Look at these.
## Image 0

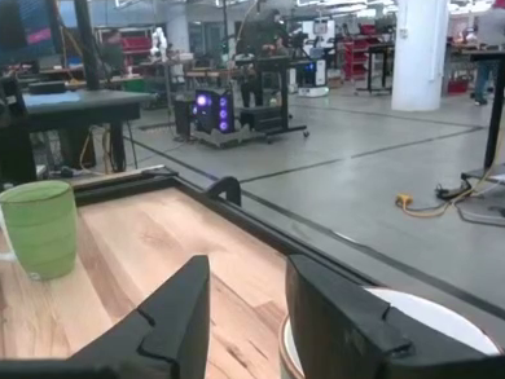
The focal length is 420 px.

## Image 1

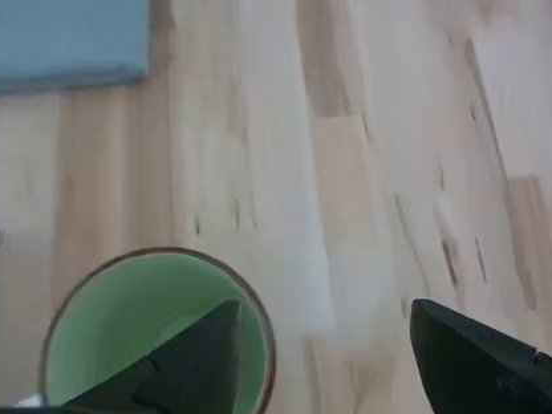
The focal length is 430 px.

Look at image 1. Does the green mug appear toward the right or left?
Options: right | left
left
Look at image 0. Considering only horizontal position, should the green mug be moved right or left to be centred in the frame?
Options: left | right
right
